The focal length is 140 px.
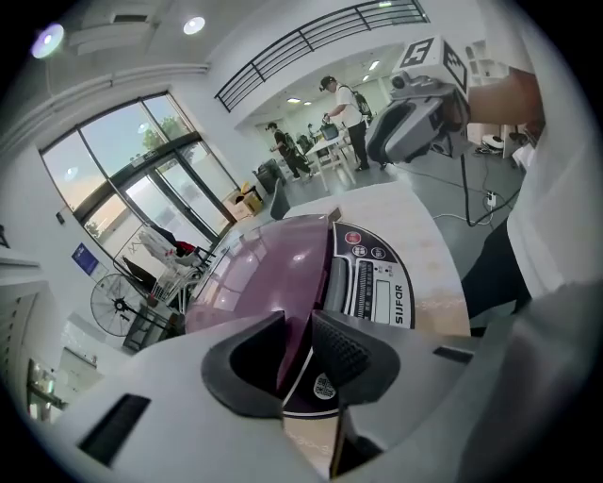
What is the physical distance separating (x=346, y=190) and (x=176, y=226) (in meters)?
3.508

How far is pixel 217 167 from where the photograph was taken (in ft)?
11.646

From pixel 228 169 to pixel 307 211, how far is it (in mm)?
4210

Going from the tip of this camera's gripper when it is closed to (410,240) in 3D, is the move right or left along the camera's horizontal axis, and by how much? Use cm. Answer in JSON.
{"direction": "right", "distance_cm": 30.9}

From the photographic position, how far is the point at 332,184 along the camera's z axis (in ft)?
8.606

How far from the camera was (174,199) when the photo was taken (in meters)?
2.533

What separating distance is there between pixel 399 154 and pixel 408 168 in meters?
2.697

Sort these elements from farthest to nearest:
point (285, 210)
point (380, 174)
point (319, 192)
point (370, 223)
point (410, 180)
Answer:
point (319, 192) → point (380, 174) → point (410, 180) → point (285, 210) → point (370, 223)

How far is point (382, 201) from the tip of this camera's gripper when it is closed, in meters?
0.550

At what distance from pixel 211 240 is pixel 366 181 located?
3.615 metres

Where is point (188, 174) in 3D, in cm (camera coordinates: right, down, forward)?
(-267.5, -165.9, 282.1)

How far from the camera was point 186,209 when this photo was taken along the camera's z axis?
2.762 metres

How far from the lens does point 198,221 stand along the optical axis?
301.2 cm

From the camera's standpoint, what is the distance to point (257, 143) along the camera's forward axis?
4622 mm

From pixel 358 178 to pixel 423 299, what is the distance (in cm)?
251.7

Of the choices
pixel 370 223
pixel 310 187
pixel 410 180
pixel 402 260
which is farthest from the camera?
pixel 310 187

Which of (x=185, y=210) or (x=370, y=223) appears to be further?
(x=185, y=210)

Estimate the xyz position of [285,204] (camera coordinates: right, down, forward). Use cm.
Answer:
(-11.5, -38.1, 139.8)

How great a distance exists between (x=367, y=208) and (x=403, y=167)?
2.354 m

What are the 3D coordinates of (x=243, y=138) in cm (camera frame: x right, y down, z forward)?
(-183.9, -355.7, 406.6)

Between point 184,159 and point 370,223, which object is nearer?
point 370,223

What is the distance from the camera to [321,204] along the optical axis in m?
0.700

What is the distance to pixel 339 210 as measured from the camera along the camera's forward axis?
515 mm

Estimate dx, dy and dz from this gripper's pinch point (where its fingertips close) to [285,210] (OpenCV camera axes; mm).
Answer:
(-120, -359, 1257)

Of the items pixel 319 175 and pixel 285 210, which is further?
pixel 319 175

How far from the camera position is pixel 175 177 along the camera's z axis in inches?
100.05
